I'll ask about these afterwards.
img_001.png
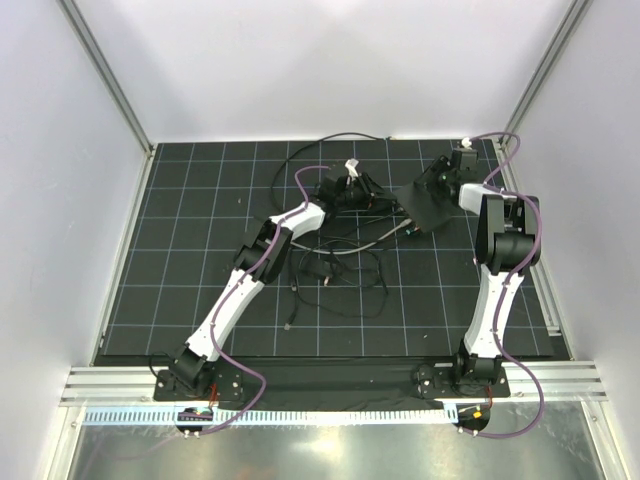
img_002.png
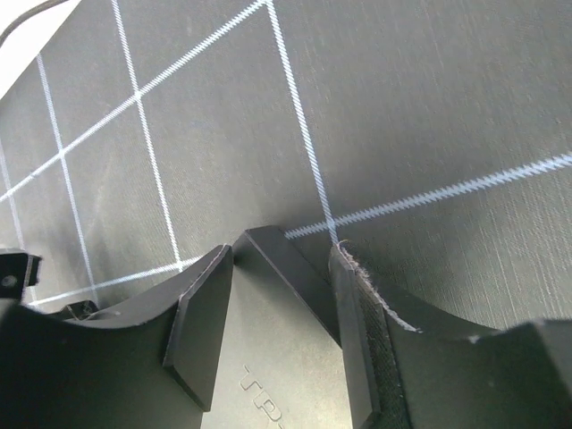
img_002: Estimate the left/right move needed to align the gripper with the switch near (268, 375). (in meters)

left 0.005

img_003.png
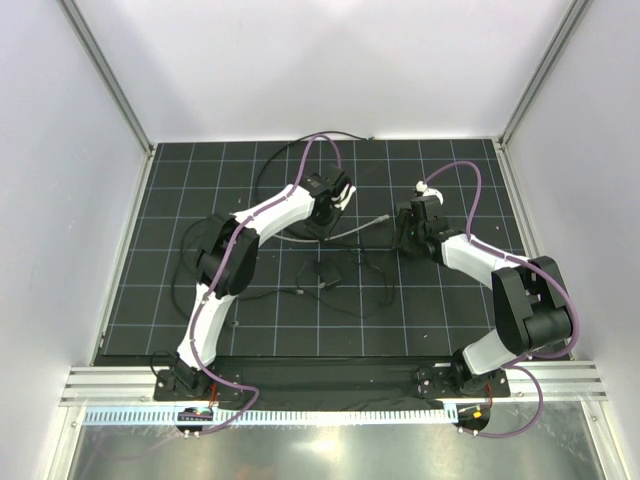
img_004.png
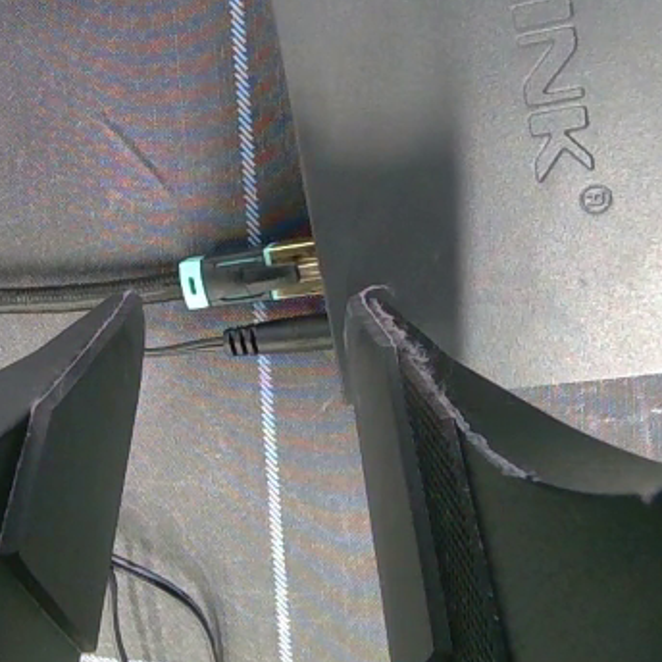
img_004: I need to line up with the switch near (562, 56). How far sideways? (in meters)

right 0.058

